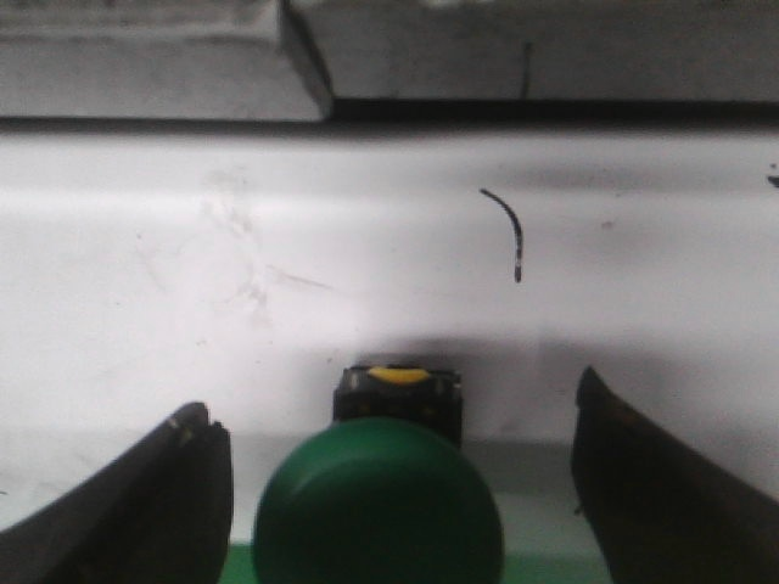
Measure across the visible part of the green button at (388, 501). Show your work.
Real span ≈ 3.6 cm
Edge pixels: (261, 501), (493, 501)
Span in pixels = 493 - 261 = 232 px
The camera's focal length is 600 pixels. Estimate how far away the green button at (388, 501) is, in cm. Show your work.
Depth = focal length * real span / span in pixels = 600 * 3.6 / 232 = 9.3 cm
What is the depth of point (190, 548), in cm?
9.9
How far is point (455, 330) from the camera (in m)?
0.166
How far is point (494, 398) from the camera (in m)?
0.165
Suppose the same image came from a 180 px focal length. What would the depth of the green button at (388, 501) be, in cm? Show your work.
Depth = focal length * real span / span in pixels = 180 * 3.6 / 232 = 2.8 cm
